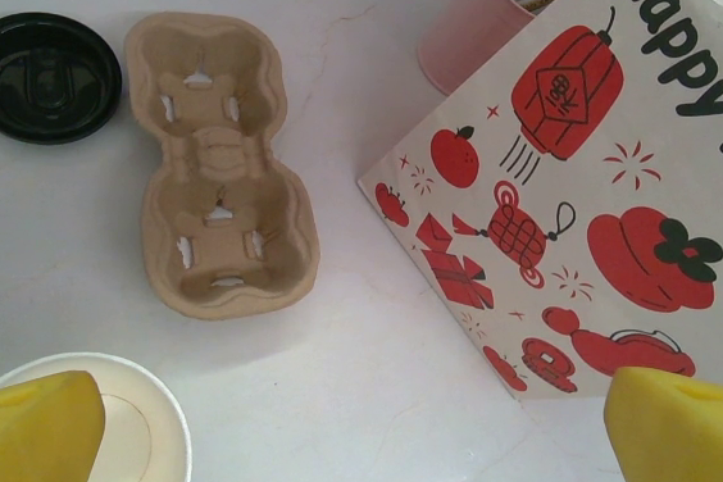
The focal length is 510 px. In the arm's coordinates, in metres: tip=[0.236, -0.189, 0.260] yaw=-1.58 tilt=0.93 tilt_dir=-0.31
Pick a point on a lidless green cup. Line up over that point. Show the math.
Lidless green cup: pixel (126, 440)
Spot straight below the gripper: (201, 422)
Offset right in the image ≈ -0.041 m
Offset up in the image ≈ -0.009 m
Image right, in the arm's axes = (cos(yaw), sin(yaw)) = (cos(-1.58), sin(-1.58)) = (-0.009, -1.000)
Image up, in the arm's axes = (-sin(yaw), cos(yaw)) = (1.000, -0.009)
Move = offset right · image right + offset up · image up = -0.041 · (-0.009, -1.000) + (-0.009) · (1.000, -0.009) = (-0.009, 0.041) m
Target = tip + move = (0.236, -0.189) + (-0.009, 0.041) = (0.227, -0.148) m
Length of the move = √((-0.009)² + 0.041²) = 0.042 m
Lined up before moving (within 0.02 m)? 0.042 ≥ 0.02, so no
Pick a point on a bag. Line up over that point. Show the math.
Bag: pixel (600, 158)
Spot straight below the gripper: (201, 422)
Offset right in the image ≈ 0.142 m
Offset up in the image ≈ 0.106 m
Image right, in the arm's axes = (cos(yaw), sin(yaw)) = (cos(-1.58), sin(-1.58)) = (-0.009, -1.000)
Image up, in the arm's axes = (-sin(yaw), cos(yaw)) = (1.000, -0.009)
Move = offset right · image right + offset up · image up = 0.142 · (-0.009, -1.000) + 0.106 · (1.000, -0.009) = (0.105, -0.143) m
Target = tip + move = (0.236, -0.189) + (0.105, -0.143) = (0.341, -0.332) m
Length of the move = √(0.105² + (-0.143)²) = 0.177 m
Lined up before moving (within 0.02 m)? 0.177 ≥ 0.02, so no
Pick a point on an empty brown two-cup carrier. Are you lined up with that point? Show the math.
Empty brown two-cup carrier: pixel (218, 164)
Spot straight below the gripper: (201, 422)
Offset right in the image ≈ -0.010 m (measured in the arm's xy plane; from this camera angle, the point appears right of the landing spot)
Offset up in the image ≈ 0.149 m
Image right, in the arm's axes = (cos(yaw), sin(yaw)) = (cos(-1.58), sin(-1.58)) = (-0.009, -1.000)
Image up, in the arm's axes = (-sin(yaw), cos(yaw)) = (1.000, -0.009)
Move = offset right · image right + offset up · image up = -0.010 · (-0.009, -1.000) + 0.149 · (1.000, -0.009) = (0.149, 0.009) m
Target = tip + move = (0.236, -0.189) + (0.149, 0.009) = (0.385, -0.180) m
Length of the move = √(0.149² + 0.009²) = 0.149 m
Lined up (within 0.02 m)? 0.149 ≥ 0.02, so no
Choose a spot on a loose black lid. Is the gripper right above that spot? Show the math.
Loose black lid: pixel (41, 76)
Spot straight below the gripper: (201, 422)
Offset right in the image ≈ -0.129 m
Offset up in the image ≈ 0.212 m
Image right, in the arm's axes = (cos(yaw), sin(yaw)) = (cos(-1.58), sin(-1.58)) = (-0.009, -1.000)
Image up, in the arm's axes = (-sin(yaw), cos(yaw)) = (1.000, -0.009)
Move = offset right · image right + offset up · image up = -0.129 · (-0.009, -1.000) + 0.212 · (1.000, -0.009) = (0.213, 0.127) m
Target = tip + move = (0.236, -0.189) + (0.213, 0.127) = (0.449, -0.062) m
Length of the move = √(0.213² + 0.127²) = 0.248 m
Lined up (within 0.02 m)? 0.248 ≥ 0.02, so no
